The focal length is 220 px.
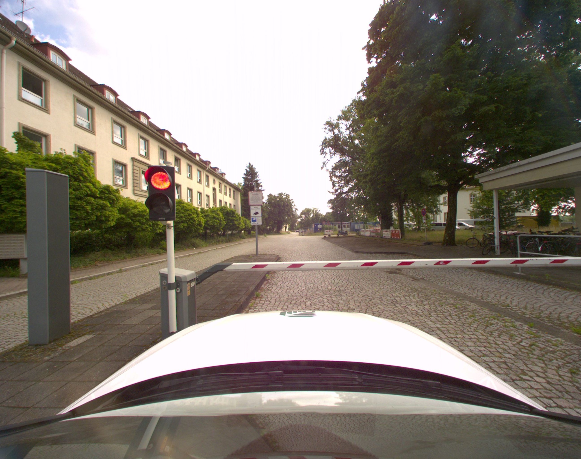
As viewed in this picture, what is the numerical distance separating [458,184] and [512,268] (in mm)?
9467

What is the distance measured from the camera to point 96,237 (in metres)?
15.1

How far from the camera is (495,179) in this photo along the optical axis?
9708 millimetres

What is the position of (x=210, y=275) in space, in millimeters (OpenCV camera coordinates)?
(-1202, 659, 3094)

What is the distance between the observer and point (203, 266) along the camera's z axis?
9.71 meters

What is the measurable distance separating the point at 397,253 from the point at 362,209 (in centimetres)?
2528

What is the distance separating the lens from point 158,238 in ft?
69.9

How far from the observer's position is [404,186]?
1924cm

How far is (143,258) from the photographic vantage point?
13877 millimetres

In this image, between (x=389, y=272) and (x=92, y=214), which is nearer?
(x=389, y=272)

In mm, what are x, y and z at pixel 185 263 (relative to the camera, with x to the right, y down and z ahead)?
(-5897, 1843, 11705)

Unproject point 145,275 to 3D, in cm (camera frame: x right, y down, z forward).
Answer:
(-580, 181, 848)

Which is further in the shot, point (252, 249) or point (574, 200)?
point (252, 249)

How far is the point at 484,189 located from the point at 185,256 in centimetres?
1841

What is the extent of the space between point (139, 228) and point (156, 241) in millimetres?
8846

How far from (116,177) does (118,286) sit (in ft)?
54.7

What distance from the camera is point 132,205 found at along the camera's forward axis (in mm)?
13400

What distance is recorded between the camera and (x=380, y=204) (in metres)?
27.4

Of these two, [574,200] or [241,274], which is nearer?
[241,274]

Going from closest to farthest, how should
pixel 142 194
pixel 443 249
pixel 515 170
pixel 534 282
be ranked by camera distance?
pixel 534 282 < pixel 515 170 < pixel 443 249 < pixel 142 194

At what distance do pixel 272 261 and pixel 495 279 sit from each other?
24.9 ft

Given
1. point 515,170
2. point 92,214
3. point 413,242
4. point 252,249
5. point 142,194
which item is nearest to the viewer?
point 515,170

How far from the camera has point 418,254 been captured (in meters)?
11.9
